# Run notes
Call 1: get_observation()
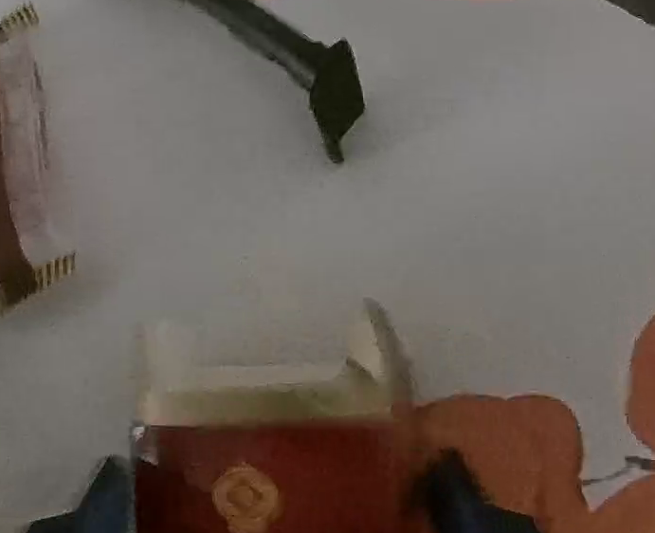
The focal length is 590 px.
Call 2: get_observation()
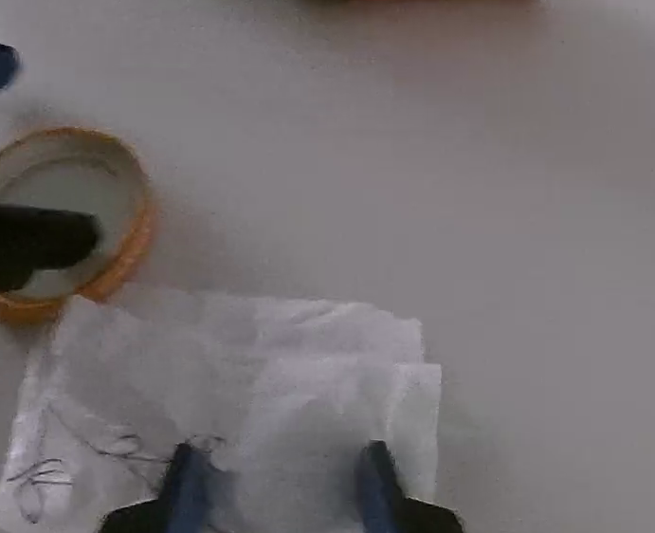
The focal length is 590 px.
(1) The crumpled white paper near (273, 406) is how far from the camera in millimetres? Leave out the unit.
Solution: 121
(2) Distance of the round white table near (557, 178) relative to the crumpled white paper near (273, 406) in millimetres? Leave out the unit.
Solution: 113
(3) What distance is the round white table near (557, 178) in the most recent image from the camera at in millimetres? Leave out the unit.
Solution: 171
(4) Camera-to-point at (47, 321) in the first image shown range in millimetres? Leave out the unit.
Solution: 147
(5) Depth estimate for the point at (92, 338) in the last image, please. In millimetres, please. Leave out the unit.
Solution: 126
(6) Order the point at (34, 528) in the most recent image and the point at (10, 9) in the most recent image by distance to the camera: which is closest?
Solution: point at (34, 528) in the most recent image
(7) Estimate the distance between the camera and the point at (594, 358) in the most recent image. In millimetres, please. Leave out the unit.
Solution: 143
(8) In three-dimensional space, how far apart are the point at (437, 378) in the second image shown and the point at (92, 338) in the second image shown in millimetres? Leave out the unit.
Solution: 80
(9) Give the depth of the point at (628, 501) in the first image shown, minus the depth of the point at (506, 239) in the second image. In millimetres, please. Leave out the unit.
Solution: -46
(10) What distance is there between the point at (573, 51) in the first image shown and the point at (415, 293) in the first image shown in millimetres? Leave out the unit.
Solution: 83
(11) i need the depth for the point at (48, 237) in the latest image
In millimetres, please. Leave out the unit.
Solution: 121
